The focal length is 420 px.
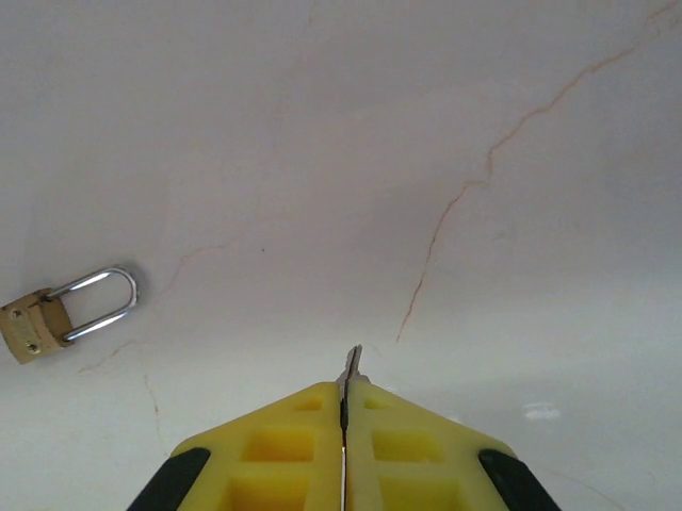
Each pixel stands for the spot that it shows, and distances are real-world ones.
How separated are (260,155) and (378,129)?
52 millimetres

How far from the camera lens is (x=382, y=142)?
0.173 metres

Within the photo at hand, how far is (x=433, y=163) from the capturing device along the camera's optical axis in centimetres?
17.1

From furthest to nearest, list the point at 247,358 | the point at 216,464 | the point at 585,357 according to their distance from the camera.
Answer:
the point at 247,358
the point at 585,357
the point at 216,464

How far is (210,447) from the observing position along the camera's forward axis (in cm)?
6.5

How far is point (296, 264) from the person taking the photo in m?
0.184

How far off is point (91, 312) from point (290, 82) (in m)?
0.144

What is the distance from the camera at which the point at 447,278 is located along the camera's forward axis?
17.5 cm

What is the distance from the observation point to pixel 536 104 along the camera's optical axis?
16.3 centimetres

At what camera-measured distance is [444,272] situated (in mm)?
175

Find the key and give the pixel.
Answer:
(350, 365)

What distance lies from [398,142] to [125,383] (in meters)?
0.172

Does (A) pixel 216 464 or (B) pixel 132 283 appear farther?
(B) pixel 132 283

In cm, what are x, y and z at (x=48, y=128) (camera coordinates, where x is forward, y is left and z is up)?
(19.5, 13.7, 6.0)

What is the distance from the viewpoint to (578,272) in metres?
0.167

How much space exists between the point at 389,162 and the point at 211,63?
0.088 metres

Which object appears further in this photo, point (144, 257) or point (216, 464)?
point (144, 257)

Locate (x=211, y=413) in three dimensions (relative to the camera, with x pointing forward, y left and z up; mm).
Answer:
(198, 60, -75)

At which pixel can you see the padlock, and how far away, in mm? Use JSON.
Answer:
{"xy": [65, 308], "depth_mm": 203}
